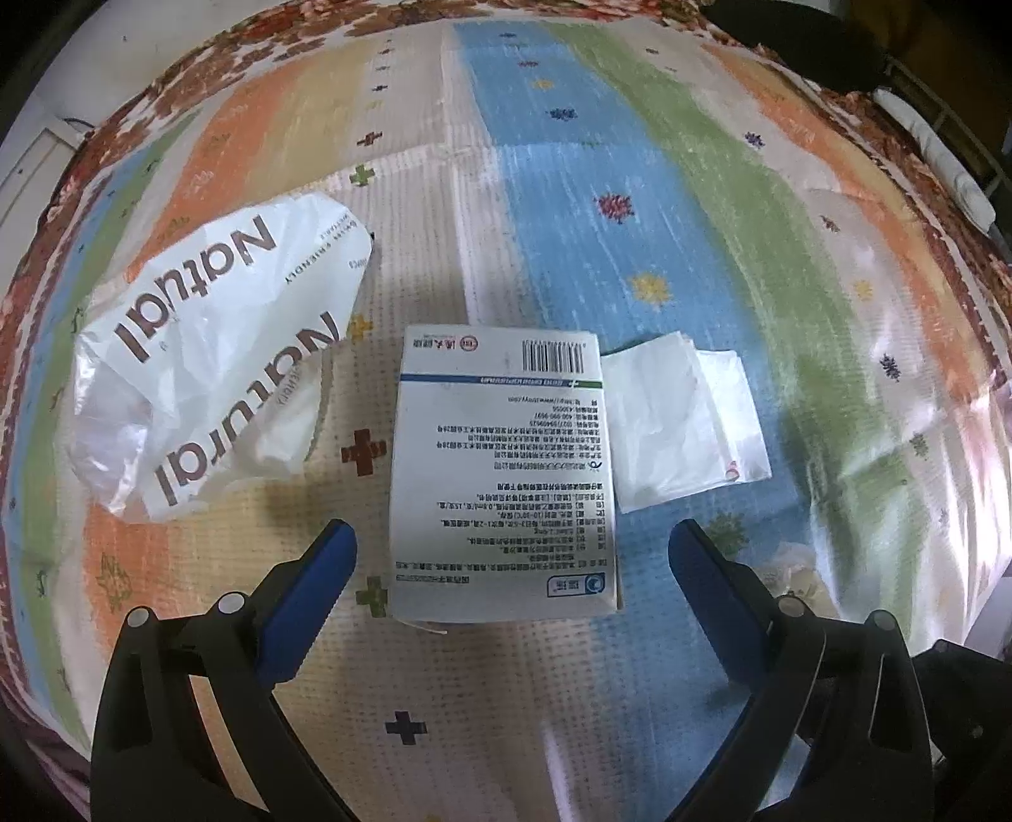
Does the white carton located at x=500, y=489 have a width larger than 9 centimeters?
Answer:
no
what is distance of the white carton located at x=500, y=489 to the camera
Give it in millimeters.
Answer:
117 millimeters
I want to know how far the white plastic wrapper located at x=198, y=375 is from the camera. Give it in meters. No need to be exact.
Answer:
0.10 meters
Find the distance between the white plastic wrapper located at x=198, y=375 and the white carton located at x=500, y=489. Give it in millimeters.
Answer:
109 millimeters
